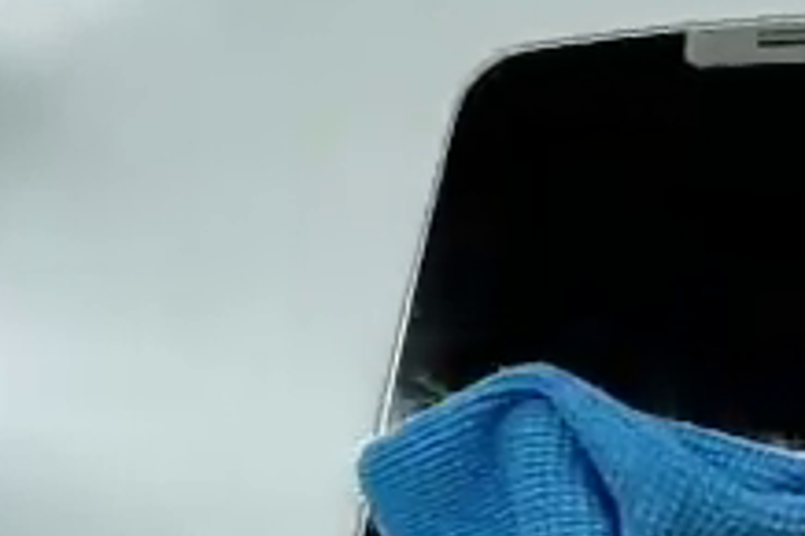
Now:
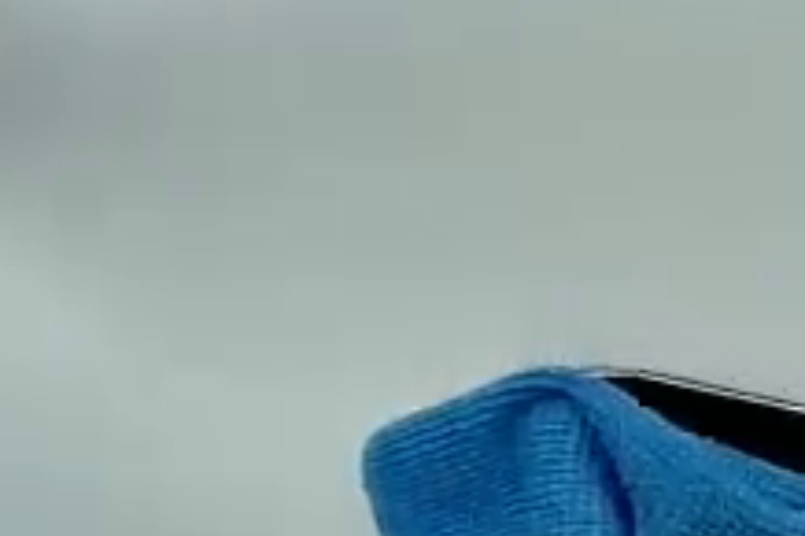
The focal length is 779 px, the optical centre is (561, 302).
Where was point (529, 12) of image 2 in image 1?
out of view
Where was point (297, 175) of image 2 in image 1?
[274, 46]
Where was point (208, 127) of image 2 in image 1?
[198, 44]
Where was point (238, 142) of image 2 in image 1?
[223, 43]
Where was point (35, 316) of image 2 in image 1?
[70, 223]
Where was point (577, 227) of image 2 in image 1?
[488, 4]
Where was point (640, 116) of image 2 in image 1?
out of view
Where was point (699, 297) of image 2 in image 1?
[584, 17]
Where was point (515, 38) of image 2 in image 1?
out of view
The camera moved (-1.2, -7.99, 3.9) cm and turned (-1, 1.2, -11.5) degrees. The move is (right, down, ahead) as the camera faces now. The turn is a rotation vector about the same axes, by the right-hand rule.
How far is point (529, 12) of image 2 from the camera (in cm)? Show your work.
In image 1: out of view, so can't triangulate
Depth by eye ≈ 22.0 cm
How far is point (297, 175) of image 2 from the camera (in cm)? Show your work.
In image 1: (274, 46)
Lens distortion: too large to triangulate
Depth by eye ≈ 21.4 cm
